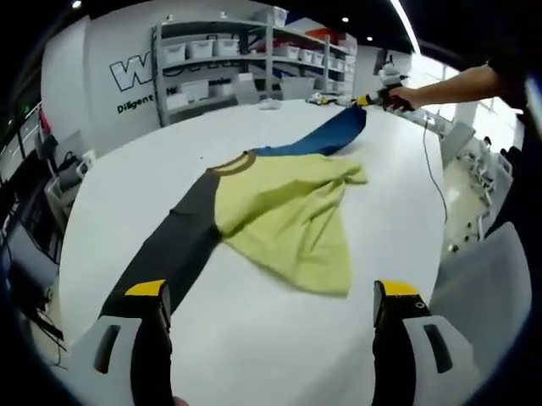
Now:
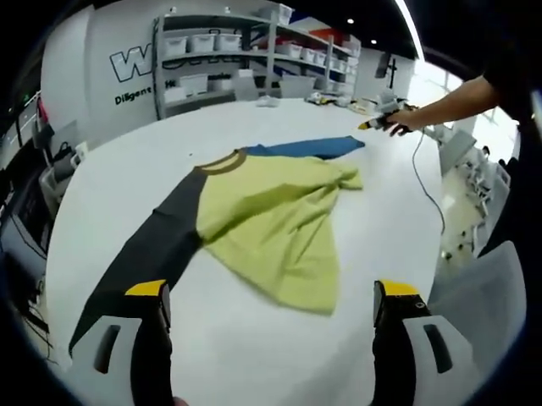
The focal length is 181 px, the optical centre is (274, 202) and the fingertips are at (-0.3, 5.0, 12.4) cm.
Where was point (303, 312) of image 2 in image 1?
[319, 295]
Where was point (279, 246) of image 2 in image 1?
[293, 237]
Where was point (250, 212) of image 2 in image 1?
[264, 208]
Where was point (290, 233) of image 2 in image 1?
[303, 225]
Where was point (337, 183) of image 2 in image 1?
[343, 178]
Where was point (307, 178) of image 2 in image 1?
[315, 174]
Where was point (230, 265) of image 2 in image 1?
[250, 255]
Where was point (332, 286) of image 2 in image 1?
[345, 271]
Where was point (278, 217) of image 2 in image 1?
[291, 211]
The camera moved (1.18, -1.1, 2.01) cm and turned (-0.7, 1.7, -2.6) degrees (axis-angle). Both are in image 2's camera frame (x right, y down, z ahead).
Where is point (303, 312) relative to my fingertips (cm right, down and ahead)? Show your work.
Match in image 1: (319, 295)
Lens distortion: too large to triangulate
Estimated depth ≈ 17.4 cm
Right of the camera ≈ 3.3 cm
Down from the camera ≈ 12.4 cm
Offset = (right, down, depth) − fingertips = (3.3, 12.4, 17.4) − (-0.3, 5.0, 12.4) = (3.6, 7.4, 5.0) cm
Would the fingertips close on that exact spot? no
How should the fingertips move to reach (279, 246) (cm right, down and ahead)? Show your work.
Match in image 1: (293, 237)
Lens distortion: small
Corrected for the turn = (293, 237) rotated by (0.7, -1.7, 2.6) degrees = (286, 235)
Disparity in y = 235 − 246 = -11 px
Pixels from centre = 235 − 202 = 33 px
Depth = (focal length × move down − pixels from centre × move ahead) ÷ disparity = (181 × (-1.1) − 33 × 2.01) ÷ (-11) = (-199.1 − 66.33) ÷ (-11) = -265.43 ÷ (-11) = 24.1 cm
Right of the camera ≈ 0.6 cm
Down from the camera ≈ 6.0 cm
Offset = (right, down, depth) − fingertips = (0.6, 6.0, 24.1) − (-0.3, 5.0, 12.4) = (0.9, 1.0, 11.7) cm
Would the fingertips close on that exact spot? no
